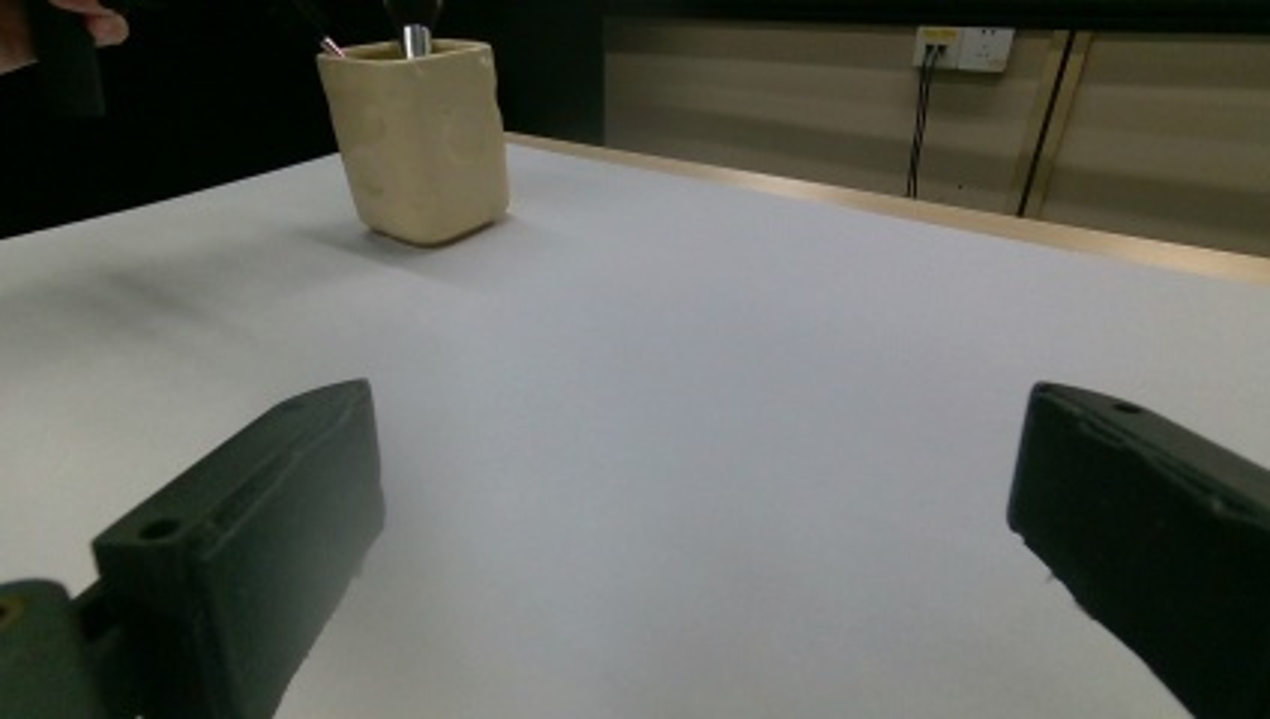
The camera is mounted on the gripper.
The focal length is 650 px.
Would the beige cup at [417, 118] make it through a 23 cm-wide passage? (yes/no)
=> yes
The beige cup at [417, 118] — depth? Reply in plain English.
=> The picture puts the beige cup at [417, 118] at a depth of 36.0 cm.
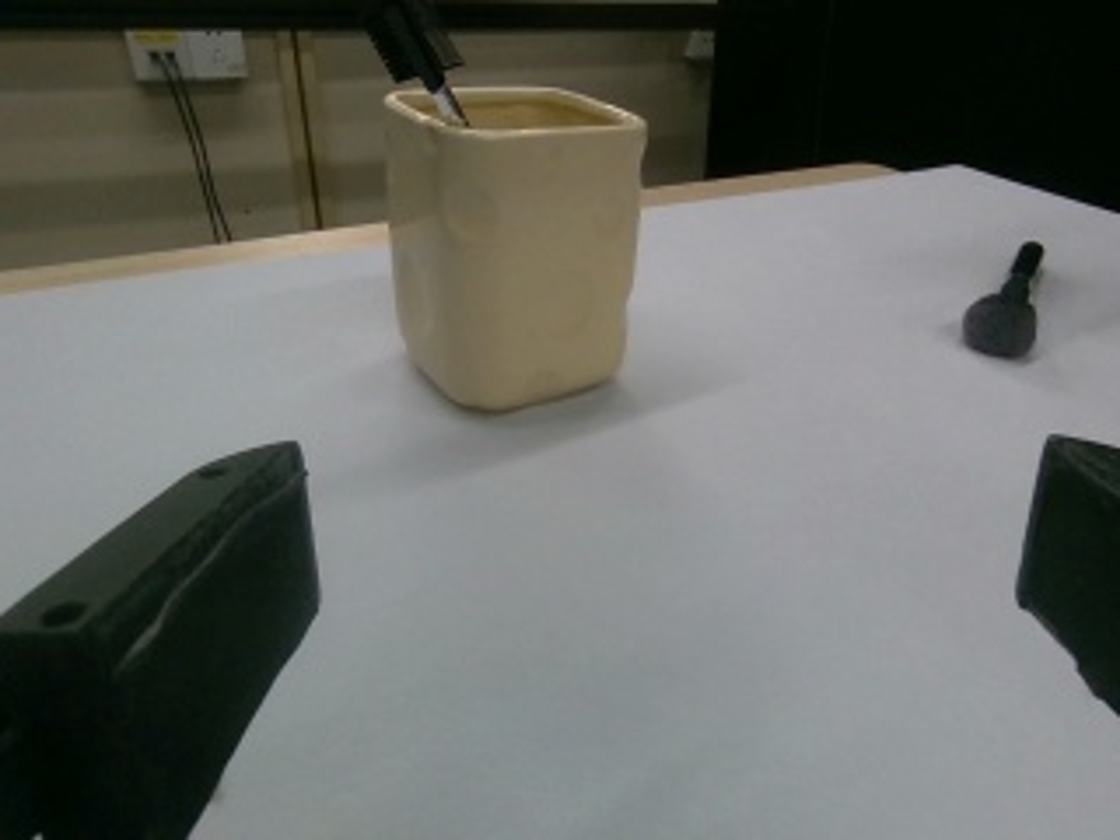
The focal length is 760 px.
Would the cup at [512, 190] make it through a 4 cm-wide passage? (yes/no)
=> no
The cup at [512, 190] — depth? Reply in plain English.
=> The picture puts the cup at [512, 190] at a depth of 25.2 cm.
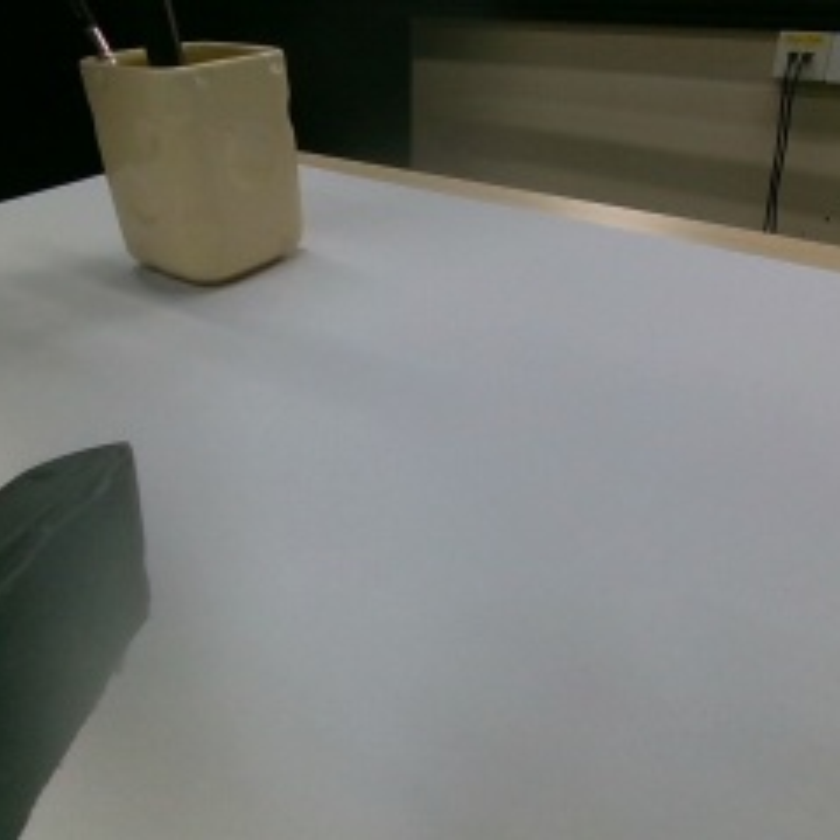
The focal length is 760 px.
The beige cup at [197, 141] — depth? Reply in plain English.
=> The picture puts the beige cup at [197, 141] at a depth of 36.2 cm.
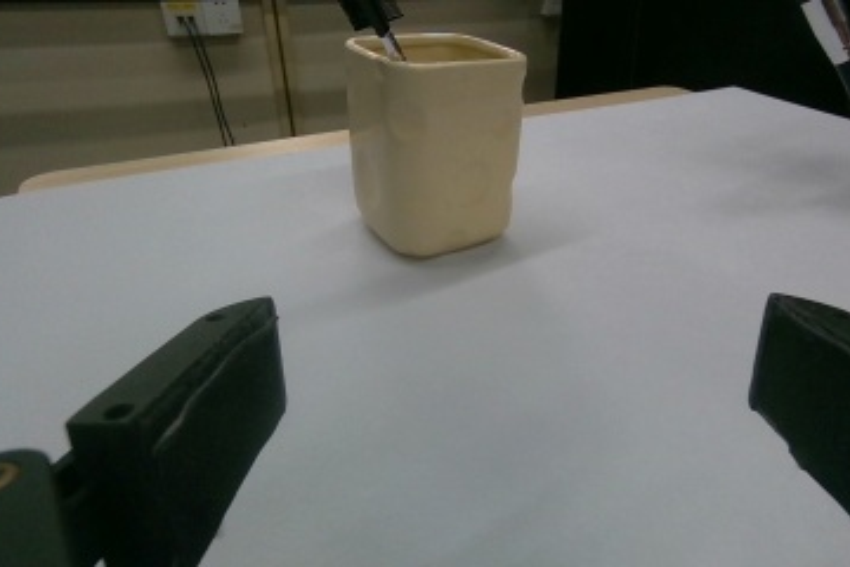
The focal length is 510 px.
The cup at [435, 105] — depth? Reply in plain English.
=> The picture puts the cup at [435, 105] at a depth of 24.7 cm.
